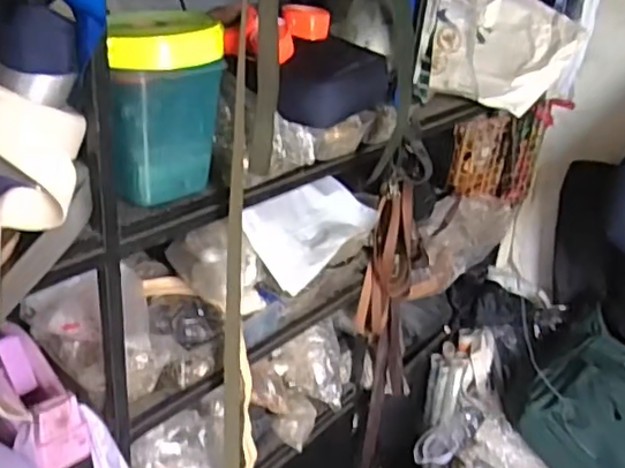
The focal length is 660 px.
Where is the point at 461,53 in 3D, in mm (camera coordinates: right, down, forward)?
(225, -271, 1034)

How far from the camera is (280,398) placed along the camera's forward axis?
3.651 ft

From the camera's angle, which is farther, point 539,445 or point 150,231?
point 539,445

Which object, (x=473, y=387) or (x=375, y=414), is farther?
(x=473, y=387)

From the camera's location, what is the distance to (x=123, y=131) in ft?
2.241

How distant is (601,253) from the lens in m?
1.480

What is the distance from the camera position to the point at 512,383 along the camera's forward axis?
59.02 inches

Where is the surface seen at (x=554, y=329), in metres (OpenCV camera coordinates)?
(0.554, 0.221, 1.544)

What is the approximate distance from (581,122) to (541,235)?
0.279m

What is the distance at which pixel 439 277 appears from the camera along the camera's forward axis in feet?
4.216

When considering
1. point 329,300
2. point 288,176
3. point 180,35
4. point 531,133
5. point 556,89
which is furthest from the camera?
point 531,133

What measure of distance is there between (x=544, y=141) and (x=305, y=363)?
0.714 m

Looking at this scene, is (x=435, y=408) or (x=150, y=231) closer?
(x=150, y=231)

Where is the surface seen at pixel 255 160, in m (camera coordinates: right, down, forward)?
(-0.064, -0.081, 0.747)

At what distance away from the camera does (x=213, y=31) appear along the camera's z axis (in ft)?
2.257

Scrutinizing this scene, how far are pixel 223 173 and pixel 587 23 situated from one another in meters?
0.774

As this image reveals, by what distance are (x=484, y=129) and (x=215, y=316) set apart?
0.681 m

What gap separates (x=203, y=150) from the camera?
750 millimetres

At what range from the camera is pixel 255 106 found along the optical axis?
729mm

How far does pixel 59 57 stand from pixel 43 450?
413 mm

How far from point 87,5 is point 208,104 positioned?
0.626 ft

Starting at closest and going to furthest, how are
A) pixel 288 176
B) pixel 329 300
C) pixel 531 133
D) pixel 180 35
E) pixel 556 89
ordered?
pixel 180 35, pixel 288 176, pixel 329 300, pixel 556 89, pixel 531 133

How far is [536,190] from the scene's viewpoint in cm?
153.1
